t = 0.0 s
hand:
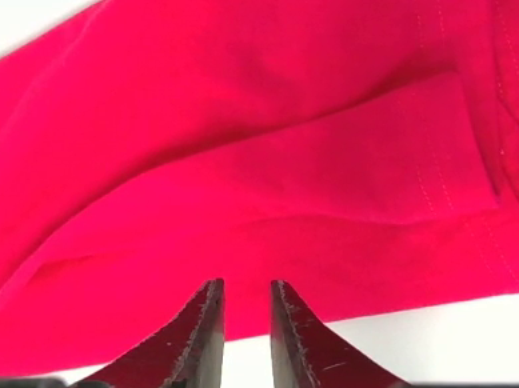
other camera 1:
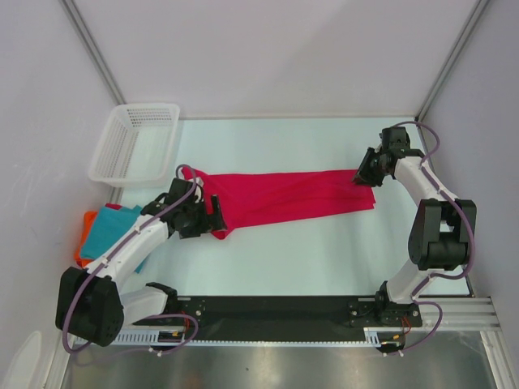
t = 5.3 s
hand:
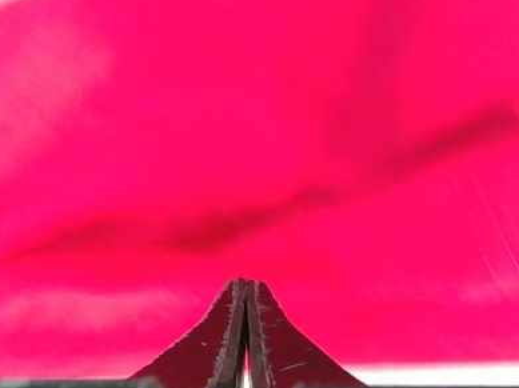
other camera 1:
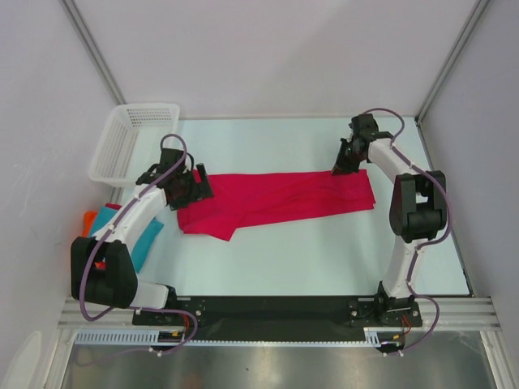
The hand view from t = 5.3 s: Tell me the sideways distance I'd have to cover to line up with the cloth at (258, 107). Estimate: 0.4 centimeters right.
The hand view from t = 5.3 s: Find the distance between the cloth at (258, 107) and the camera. Maybe 16.5 centimeters.
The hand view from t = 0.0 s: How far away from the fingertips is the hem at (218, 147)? roughly 9.3 centimeters
